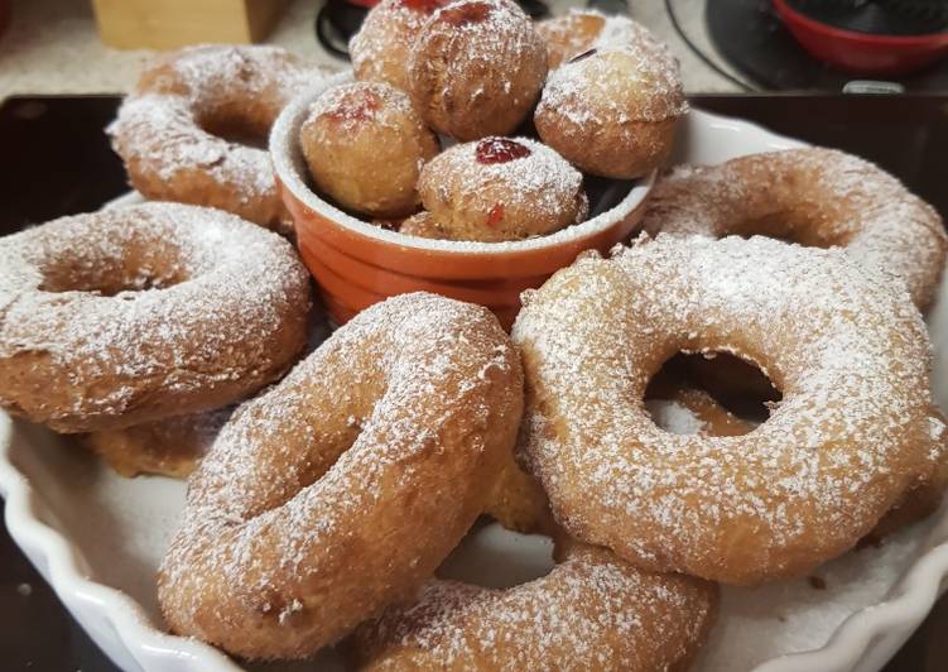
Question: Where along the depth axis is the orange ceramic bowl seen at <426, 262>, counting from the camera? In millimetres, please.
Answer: about 326 millimetres

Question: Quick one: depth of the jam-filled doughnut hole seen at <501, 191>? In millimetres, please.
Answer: about 324 millimetres

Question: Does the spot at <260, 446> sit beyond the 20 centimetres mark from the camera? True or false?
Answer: true

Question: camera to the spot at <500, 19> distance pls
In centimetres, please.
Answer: about 33.6 centimetres

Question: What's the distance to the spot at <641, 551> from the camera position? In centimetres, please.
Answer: about 28.1 centimetres

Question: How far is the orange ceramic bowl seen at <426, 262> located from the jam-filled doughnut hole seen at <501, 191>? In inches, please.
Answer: about 1.0 inches

